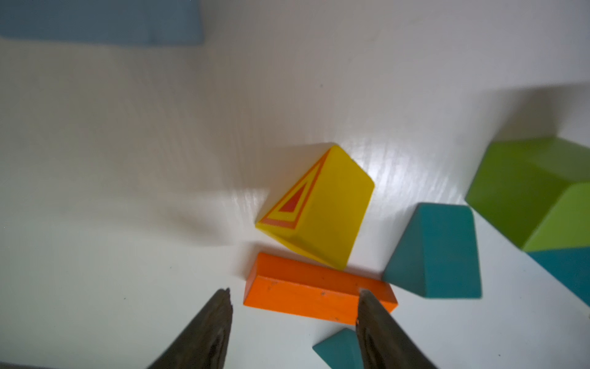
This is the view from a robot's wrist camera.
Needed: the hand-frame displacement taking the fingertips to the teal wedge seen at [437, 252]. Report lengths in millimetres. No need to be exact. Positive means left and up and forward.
(-68, 16, 12)

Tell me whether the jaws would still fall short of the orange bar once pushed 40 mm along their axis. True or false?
false

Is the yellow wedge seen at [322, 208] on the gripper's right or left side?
right

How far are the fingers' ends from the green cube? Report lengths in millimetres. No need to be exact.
100

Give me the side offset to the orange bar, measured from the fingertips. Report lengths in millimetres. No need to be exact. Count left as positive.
-5

